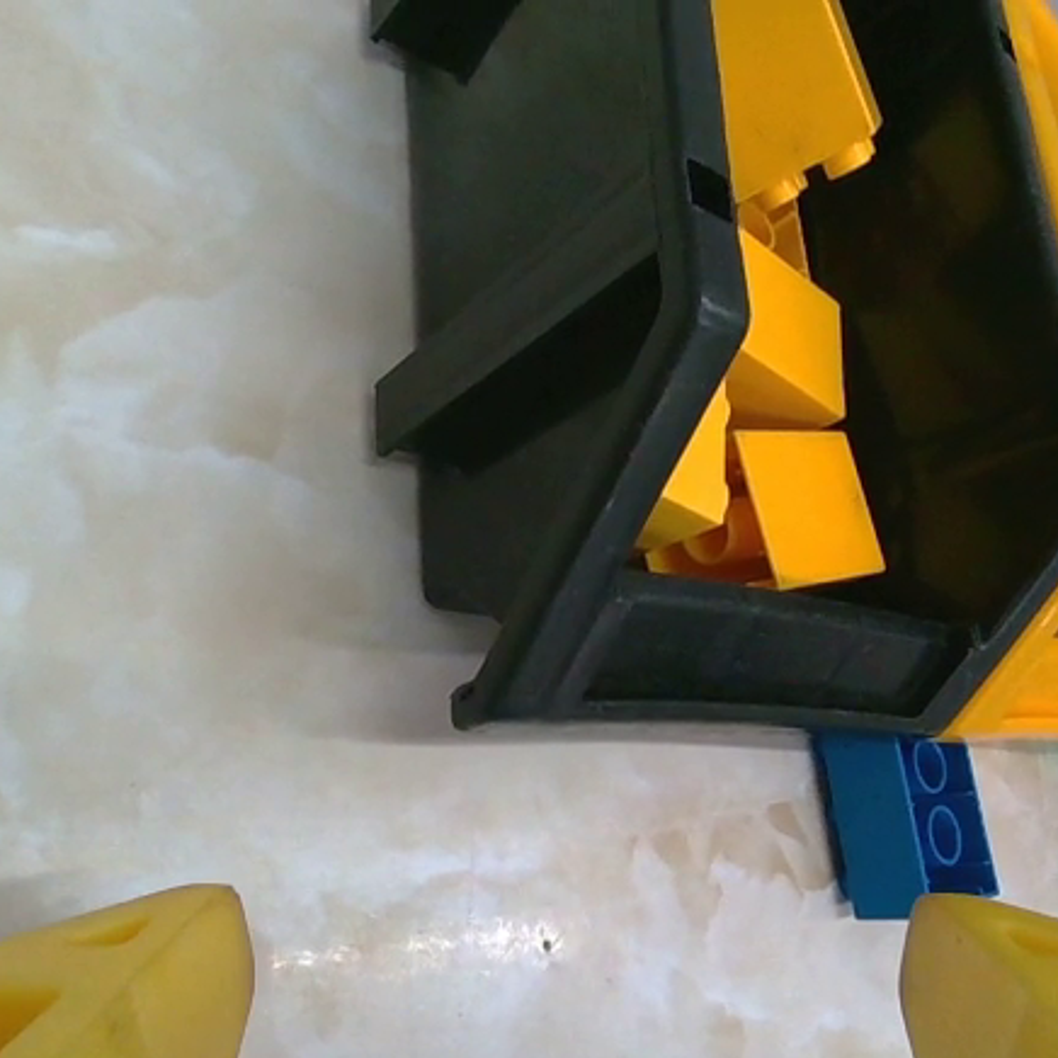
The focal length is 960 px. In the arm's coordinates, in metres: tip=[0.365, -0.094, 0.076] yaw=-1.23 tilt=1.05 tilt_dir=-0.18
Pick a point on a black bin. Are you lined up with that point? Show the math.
Black bin: at (581, 297)
Going straight down, the gripper lands at: (294, 952)
Gap right in the picture ≈ 0.000 m
Gap up in the picture ≈ 0.077 m
Picture right, in the arm's axes = (cos(yaw), sin(yaw)) = (cos(-1.23), sin(-1.23)) = (0.334, -0.942)
Picture up, in the arm's axes = (-sin(yaw), cos(yaw)) = (0.942, 0.334)
Move = gap right × picture right + gap up × picture up = 0.000 × (0.334, -0.942) + 0.077 × (0.942, 0.334) = (0.073, 0.026) m
Target = tip + move = (0.365, -0.094) + (0.073, 0.026) = (0.438, -0.068) m
Distance to move = √(0.073² + 0.026²) = 0.077 m
Lined up (within 0.02 m)? 0.077 ≥ 0.02, so no
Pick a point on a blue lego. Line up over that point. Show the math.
Blue lego: at (901, 799)
Going straight down, the gripper lands at: (294, 952)
Gap right in the picture ≈ 0.125 m
Gap up in the picture ≈ 0.034 m
Picture right, in the arm's axes = (cos(yaw), sin(yaw)) = (cos(-1.23), sin(-1.23)) = (0.334, -0.942)
Picture up, in the arm's axes = (-sin(yaw), cos(yaw)) = (0.942, 0.334)
Move = gap right × picture right + gap up × picture up = 0.125 × (0.334, -0.942) + 0.034 × (0.942, 0.334) = (0.074, -0.106) m
Target = tip + move = (0.365, -0.094) + (0.074, -0.106) = (0.439, -0.200) m
Distance to move = √(0.074² + (-0.106)²) = 0.129 m
Already lined up (within 0.02 m)? 0.129 ≥ 0.02, so no
